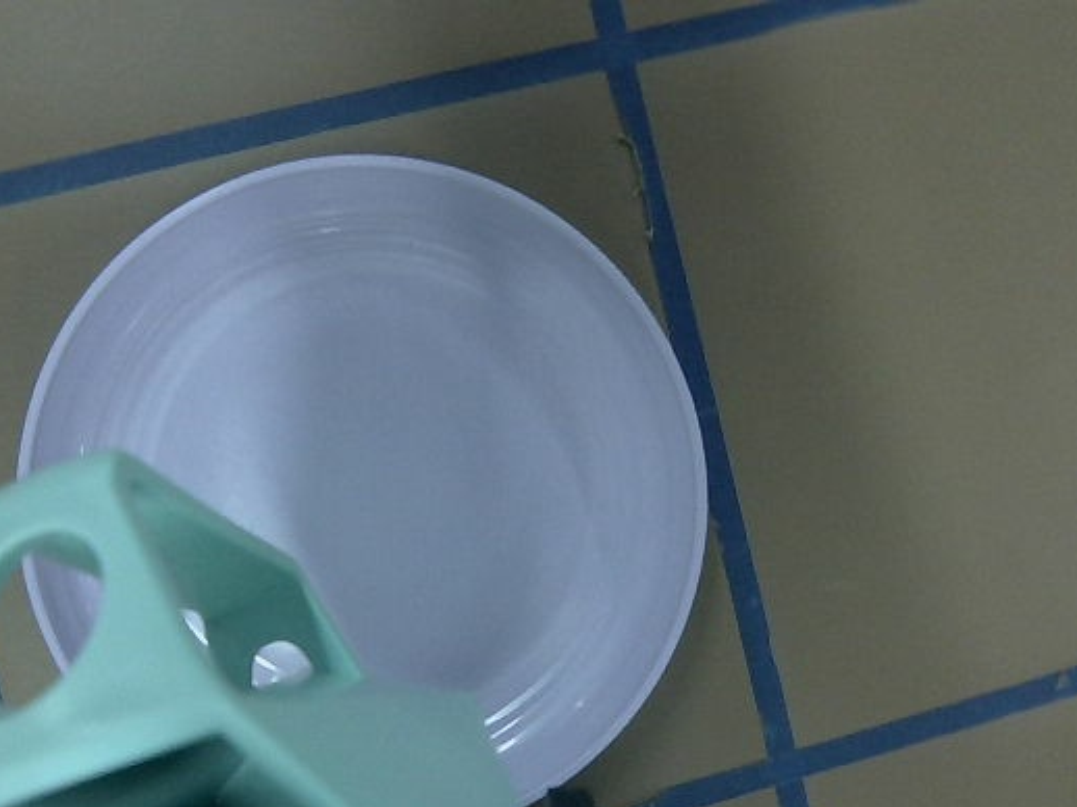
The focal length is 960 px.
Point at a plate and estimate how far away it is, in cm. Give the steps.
Pixel: (375, 354)
Edges: (134, 244), (689, 606)
Span in pixels = √((689 − 134)² + (606 − 244)²) = 663 px
Physical span ≈ 19.3 cm
Depth = focal length × physical span ÷ span in pixels = 960 × 19.3 ÷ 663 = 27.9 cm
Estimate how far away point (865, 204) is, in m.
0.316
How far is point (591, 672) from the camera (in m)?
0.302
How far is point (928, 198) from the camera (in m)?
0.318
